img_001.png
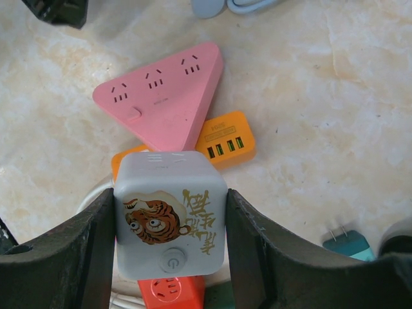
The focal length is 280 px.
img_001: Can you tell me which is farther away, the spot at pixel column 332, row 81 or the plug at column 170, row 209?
the spot at pixel column 332, row 81
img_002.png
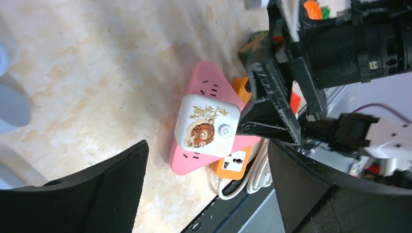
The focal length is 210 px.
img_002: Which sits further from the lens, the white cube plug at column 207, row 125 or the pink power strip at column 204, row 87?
the pink power strip
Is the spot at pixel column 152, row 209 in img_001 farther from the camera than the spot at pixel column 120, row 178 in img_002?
yes
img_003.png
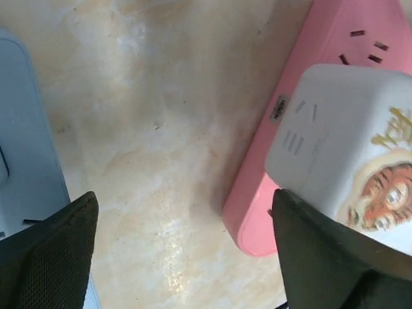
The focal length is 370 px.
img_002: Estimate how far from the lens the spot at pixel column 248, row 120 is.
22 cm
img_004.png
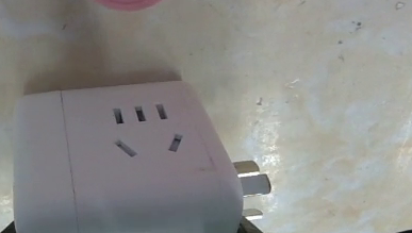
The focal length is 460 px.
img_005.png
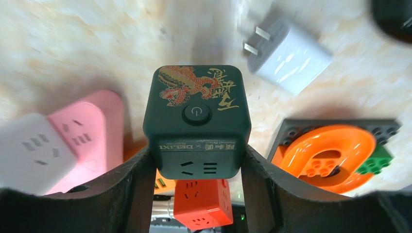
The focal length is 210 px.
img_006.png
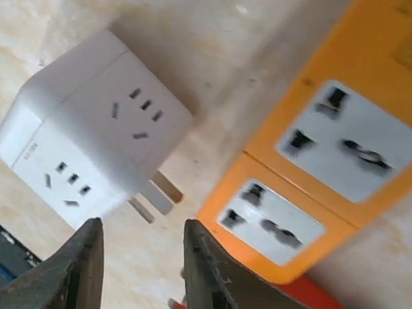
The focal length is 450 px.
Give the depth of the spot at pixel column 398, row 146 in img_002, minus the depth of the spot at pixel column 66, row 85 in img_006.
19 cm
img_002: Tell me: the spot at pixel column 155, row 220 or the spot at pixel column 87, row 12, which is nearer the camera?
the spot at pixel column 87, row 12
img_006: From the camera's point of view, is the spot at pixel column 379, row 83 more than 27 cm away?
no
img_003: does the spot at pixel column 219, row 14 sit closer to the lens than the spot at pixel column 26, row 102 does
no
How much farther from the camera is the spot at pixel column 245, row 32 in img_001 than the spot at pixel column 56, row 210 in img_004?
22 cm
